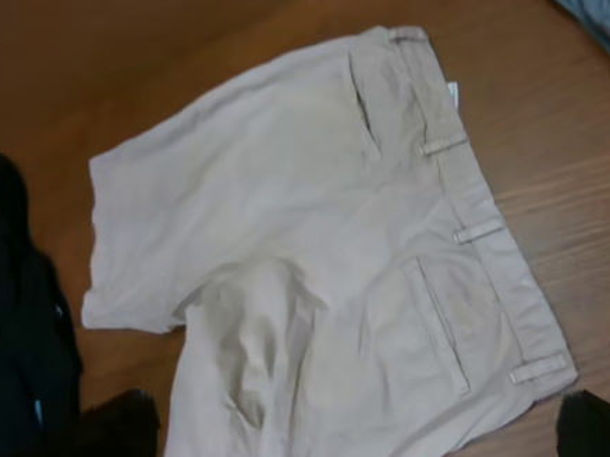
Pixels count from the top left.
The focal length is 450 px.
Left or right of the gripper: the shorts at pixel [332, 251]?
Left
How far forward of the tool tip is the shorts at pixel [332, 251], along the tool axis in m?
0.396 m
